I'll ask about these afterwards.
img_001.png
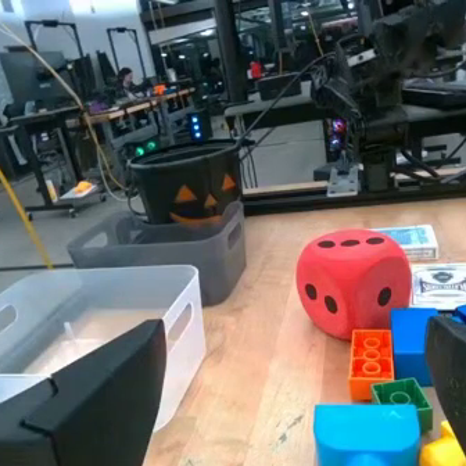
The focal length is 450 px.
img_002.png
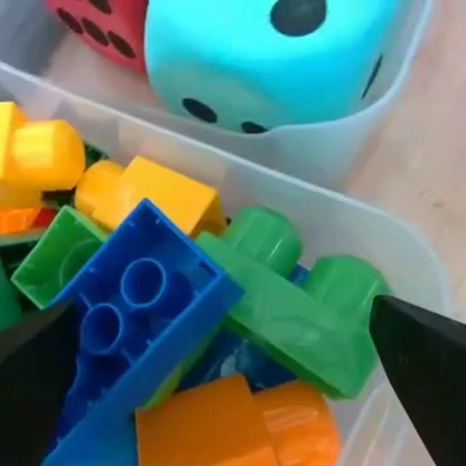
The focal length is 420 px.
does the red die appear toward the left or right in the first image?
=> right
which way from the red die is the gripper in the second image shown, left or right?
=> right
